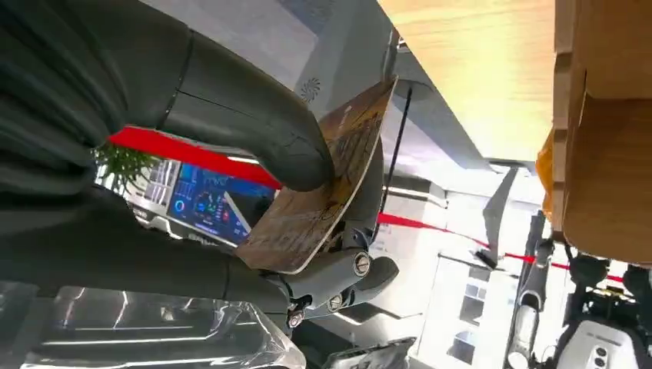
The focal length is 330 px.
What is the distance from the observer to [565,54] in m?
0.086

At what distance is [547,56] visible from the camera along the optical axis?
10.04 inches

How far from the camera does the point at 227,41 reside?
209.7 centimetres

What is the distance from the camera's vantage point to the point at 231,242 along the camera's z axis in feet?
23.140
